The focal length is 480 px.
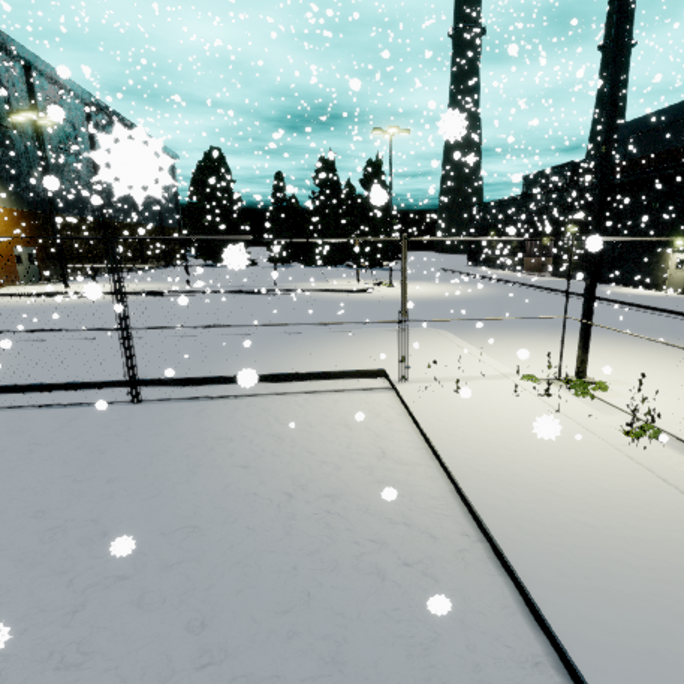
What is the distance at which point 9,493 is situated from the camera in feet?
20.3

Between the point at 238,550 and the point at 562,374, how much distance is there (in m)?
8.63

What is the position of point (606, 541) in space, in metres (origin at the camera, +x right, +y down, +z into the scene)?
(2.58, 1.94, 4.25)

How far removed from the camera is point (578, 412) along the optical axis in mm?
7651

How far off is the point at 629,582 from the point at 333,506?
3.10 m

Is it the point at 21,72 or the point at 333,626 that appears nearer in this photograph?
the point at 333,626

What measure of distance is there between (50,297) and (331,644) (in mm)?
31472

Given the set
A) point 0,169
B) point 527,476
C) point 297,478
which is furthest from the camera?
point 0,169

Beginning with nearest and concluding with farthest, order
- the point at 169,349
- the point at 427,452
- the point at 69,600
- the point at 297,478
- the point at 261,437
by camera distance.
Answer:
the point at 69,600 < the point at 297,478 < the point at 427,452 < the point at 261,437 < the point at 169,349

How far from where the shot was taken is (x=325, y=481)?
6.07m

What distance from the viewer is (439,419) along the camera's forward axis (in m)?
7.66

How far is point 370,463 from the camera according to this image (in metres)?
6.51

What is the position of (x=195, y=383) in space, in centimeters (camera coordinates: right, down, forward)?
(-312, 97, 1082)

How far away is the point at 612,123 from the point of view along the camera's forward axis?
9027mm

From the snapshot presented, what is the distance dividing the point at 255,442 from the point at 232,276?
132 feet

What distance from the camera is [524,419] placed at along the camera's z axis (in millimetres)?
7499

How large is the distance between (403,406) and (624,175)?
30997 millimetres

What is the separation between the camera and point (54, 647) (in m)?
3.69

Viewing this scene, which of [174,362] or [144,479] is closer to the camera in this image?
[144,479]

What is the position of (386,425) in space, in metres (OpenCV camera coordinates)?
(0.78, 1.43, 7.88)

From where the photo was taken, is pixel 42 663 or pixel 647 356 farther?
pixel 647 356

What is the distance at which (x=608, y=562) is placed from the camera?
3922 millimetres
